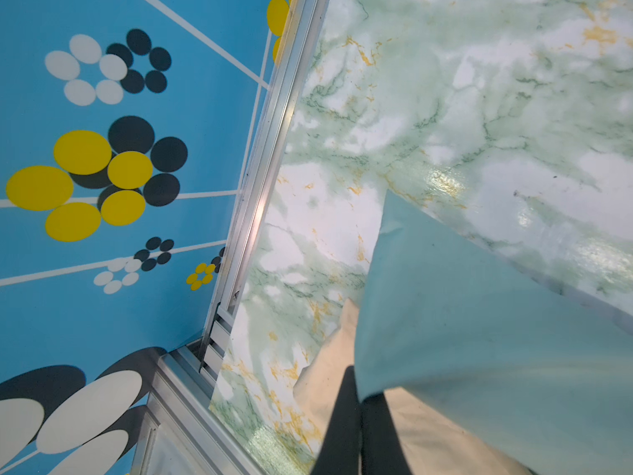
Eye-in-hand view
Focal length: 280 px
Q: How much distance separates the camera from the spot at pixel 55,150? Measure in cm. Tell me briefly.
A: I'd estimate 19.1 centimetres.
Q: Is the spot at pixel 524,125 set back farther from the camera than the spot at pixel 250,451?
A: no
Q: Checking: how far is the spot at pixel 195,389 from my camera right now? Measure in cm. Tell me briefly.
A: I'd say 31.2 centimetres.
Q: Which has more distance from the camera: the spot at pixel 469,94 or the spot at pixel 30,194? Tell me briefly.
A: I think the spot at pixel 30,194.
Q: Need depth of the spot at pixel 151,213 from the camera. Measure in cm. Tell me briefly.
A: Close to 25.6 centimetres.
